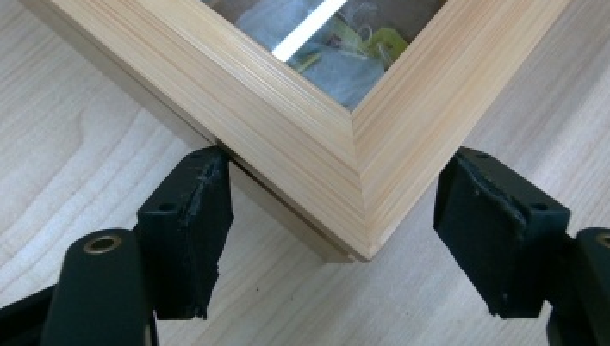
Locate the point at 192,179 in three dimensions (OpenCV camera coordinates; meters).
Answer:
(-0.025, 0.002, 0.084)

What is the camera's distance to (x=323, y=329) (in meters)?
0.160

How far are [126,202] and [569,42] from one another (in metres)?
0.239

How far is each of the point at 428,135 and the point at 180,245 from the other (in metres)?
0.068

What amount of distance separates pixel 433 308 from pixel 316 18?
131 millimetres

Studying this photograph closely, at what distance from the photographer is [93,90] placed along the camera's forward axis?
7.22 inches

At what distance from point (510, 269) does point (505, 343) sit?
0.111 metres

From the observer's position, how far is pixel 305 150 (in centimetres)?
10.1

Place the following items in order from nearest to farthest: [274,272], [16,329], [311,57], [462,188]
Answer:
[16,329] → [462,188] → [311,57] → [274,272]

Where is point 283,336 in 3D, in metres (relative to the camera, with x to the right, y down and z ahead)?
(-0.009, 0.071, 0.159)

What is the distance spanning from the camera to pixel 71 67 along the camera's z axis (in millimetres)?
186

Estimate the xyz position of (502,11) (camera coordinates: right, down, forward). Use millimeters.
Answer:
(59, -49, 112)

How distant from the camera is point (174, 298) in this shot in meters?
0.078

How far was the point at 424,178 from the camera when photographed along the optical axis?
0.304ft

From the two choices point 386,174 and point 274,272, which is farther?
point 274,272

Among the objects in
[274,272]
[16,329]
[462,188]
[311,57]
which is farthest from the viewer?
[274,272]

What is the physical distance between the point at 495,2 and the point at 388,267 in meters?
0.111

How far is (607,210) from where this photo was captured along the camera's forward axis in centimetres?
17.6

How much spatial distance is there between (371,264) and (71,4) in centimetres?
14.2

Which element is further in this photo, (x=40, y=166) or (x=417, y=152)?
(x=40, y=166)

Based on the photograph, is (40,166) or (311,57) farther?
(40,166)

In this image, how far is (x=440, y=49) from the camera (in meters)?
0.109

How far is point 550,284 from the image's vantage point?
0.243 feet
